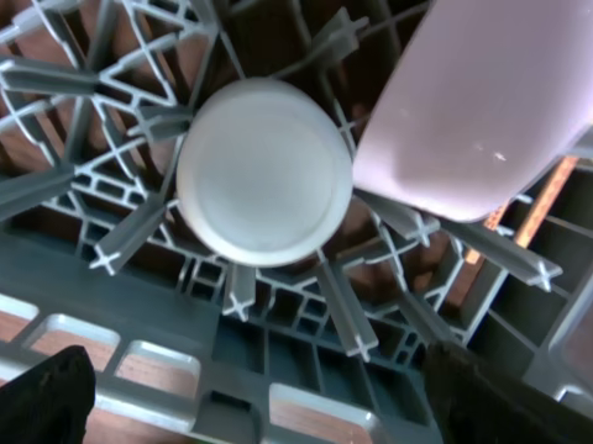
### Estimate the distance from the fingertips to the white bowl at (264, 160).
6.1 cm away.

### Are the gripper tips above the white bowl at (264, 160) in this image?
No.

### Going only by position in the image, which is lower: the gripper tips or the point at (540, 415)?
In the image, the point at (540, 415) appears lower than the gripper tips.

